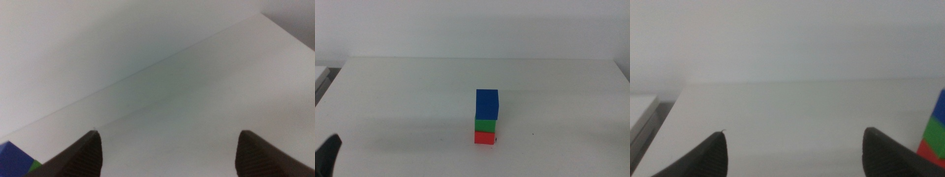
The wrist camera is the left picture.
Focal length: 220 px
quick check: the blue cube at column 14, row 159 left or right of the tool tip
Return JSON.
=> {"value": "left"}
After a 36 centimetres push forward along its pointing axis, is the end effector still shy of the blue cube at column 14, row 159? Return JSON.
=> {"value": false}
